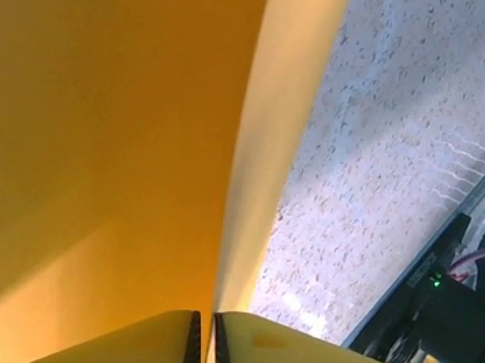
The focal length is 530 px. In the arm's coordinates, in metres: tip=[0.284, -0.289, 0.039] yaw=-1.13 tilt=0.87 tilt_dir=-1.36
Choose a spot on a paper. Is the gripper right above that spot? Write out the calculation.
Paper: pixel (107, 59)
Going straight down, the gripper lands at: (109, 257)
Offset right in the picture ≈ 0.006 m
Offset up in the picture ≈ 0.043 m
Picture right, in the arm's axes = (cos(yaw), sin(yaw)) = (cos(-1.13), sin(-1.13)) = (0.427, -0.904)
Picture up, in the arm's axes = (-sin(yaw), cos(yaw)) = (0.904, 0.427)
Move = offset right × picture right + offset up × picture up = 0.006 × (0.427, -0.904) + 0.043 × (0.904, 0.427) = (0.041, 0.013) m
New position = tip + move = (0.284, -0.289) + (0.041, 0.013) = (0.325, -0.276) m
Length of the move = √(0.041² + 0.013²) = 0.043 m
Lined up (within 0.02 m)? 0.043 ≥ 0.02, so no
